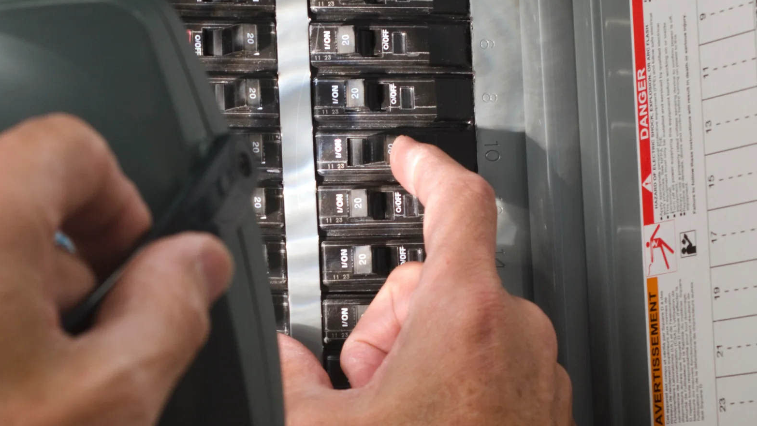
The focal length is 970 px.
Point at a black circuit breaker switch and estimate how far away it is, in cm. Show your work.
Position in the image: (378, 147)
Endpoints: (317, 158), (475, 141)
Size in pixels = √((475 - 317)² + (158 - 141)²) = 159 px
True size ≈ 7.4 cm
Distance from the camera = focal length · true size / size in pixels = 970 · 7.4 / 159 = 45.1 cm
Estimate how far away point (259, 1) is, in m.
0.441
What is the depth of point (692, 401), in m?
0.384
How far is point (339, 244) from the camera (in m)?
0.451
